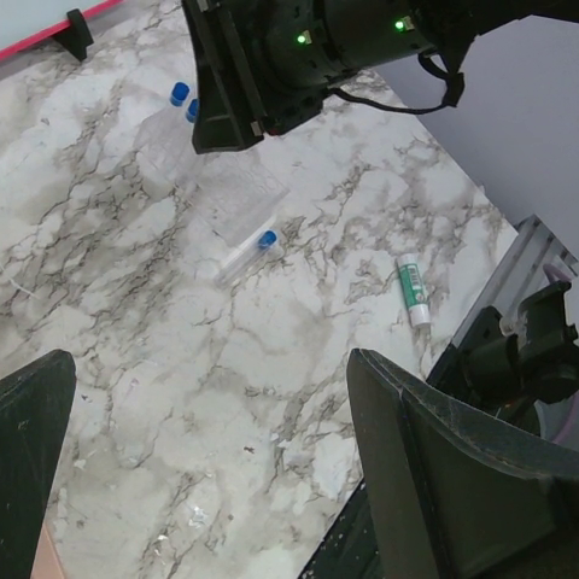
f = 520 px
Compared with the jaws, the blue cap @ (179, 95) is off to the left.
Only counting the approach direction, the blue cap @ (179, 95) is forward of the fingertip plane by 31.5 cm.
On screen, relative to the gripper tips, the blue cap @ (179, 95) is higher.
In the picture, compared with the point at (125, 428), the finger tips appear higher.
